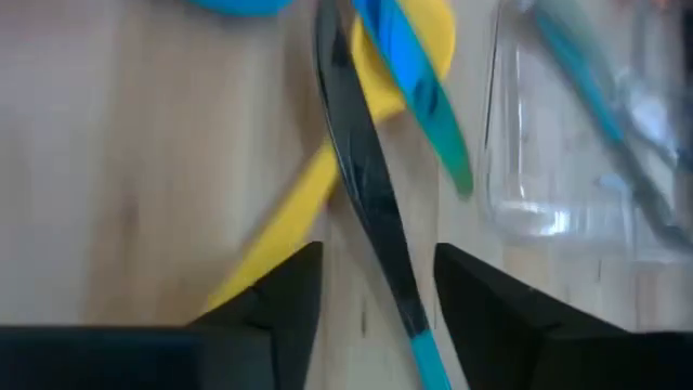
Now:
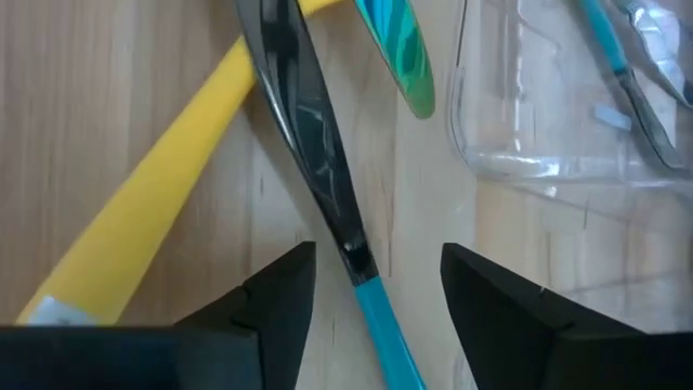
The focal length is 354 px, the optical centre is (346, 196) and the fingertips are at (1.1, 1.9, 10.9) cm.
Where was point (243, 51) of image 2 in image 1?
[329, 150]
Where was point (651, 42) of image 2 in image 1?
[644, 116]
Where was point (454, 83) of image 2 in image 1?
[483, 161]
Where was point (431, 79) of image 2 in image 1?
[467, 159]
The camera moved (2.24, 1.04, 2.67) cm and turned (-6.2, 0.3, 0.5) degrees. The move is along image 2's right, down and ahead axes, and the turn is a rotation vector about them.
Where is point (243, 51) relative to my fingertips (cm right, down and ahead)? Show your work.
In image 1: (329, 150)
Lens distortion: small
With the camera's turn undone = (329, 150) rotated by (6.2, -0.3, -0.5) degrees = (326, 110)
Parallax in x = 326 - 243 = 83 px
Pixels from centre = 326 - 346 = -20 px
Depth = (focal length * move right - pixels from centre * move ahead) / parallax = (354 * 2.24 - (-20) * 2.67) / 83 = (792.96 - (-53.4)) / 83 = 846.36 / 83 = 10.2 cm
Right of the camera = (x - centre x) * depth / focal length = (243 - 346) * 10.2 / 354 = -3.0 cm
Down from the camera = (y - centre y) * depth / focal length = (51 - 196) * 10.2 / 354 = -4.2 cm
Offset = (right, down, depth) - fingertips = (-3.0, -4.2, 10.2) - (1.1, 1.9, 10.9) = (-4.1, -6.1, -0.7) cm
Between the fingers? no
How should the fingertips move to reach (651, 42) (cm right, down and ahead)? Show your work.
In image 1: (644, 116)
Lens distortion: small
With the camera's turn undone = (644, 116) rotated by (6.2, -0.3, -0.5) degrees = (649, 72)
Parallax in y = 72 - 42 = 30 px
Pixels from centre = 72 - 196 = -124 px
Depth = (focal length * move down - pixels from centre * move ahead) / parallax = (354 * 1.04 - (-124) * 2.67) / 30 = (368.16 - (-331.08)) / 30 = 699.24 / 30 = 23.3 cm
Right of the camera = (x - centre x) * depth / focal length = (651 - 346) * 23.3 / 354 = 20.1 cm
Down from the camera = (y - centre y) * depth / focal length = (42 - 196) * 23.3 / 354 = -10.1 cm
Offset = (right, down, depth) - fingertips = (20.1, -10.1, 23.3) - (1.1, 1.9, 10.9) = (19.0, -12.0, 12.4) cm
Between the fingers? no
